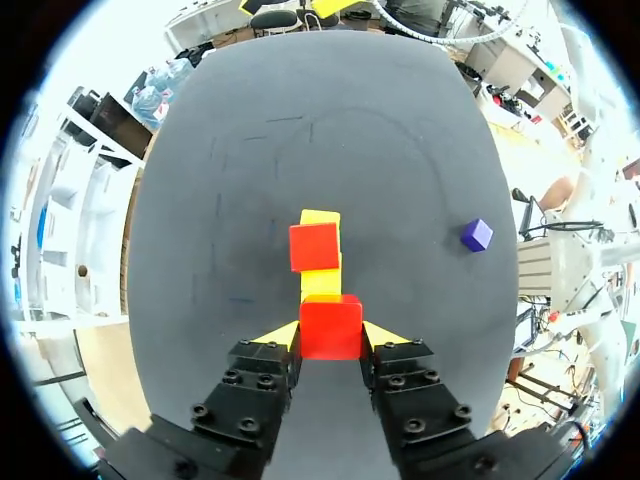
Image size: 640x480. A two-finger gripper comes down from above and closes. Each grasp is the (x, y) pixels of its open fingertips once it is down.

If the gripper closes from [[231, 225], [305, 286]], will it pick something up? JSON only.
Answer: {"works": false, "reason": "slips"}

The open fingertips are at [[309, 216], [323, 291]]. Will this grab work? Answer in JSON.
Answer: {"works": true}

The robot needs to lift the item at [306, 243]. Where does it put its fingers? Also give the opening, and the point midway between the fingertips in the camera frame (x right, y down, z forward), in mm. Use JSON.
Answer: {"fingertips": [[284, 256], [352, 248]], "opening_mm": 53, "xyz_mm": [-9, 6, 160]}

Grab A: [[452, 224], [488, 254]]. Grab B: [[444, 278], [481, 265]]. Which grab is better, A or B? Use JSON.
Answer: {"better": "A", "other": "misses"}

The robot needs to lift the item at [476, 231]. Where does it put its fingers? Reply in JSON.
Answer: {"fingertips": [[462, 222], [480, 254]]}

